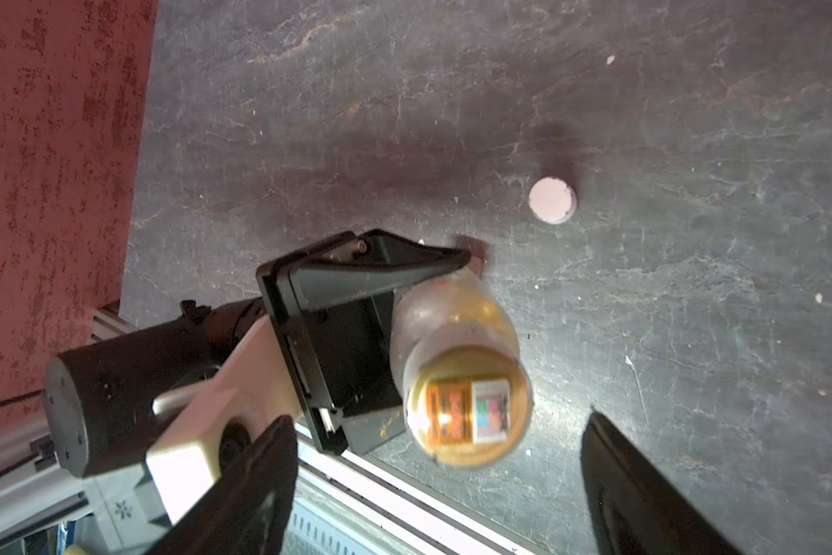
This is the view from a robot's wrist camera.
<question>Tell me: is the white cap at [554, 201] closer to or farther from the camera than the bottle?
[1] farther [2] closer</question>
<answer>1</answer>
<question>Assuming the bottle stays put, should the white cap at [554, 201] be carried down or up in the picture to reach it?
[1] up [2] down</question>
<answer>2</answer>
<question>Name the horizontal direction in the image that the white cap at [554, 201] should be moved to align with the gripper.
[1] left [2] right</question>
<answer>1</answer>
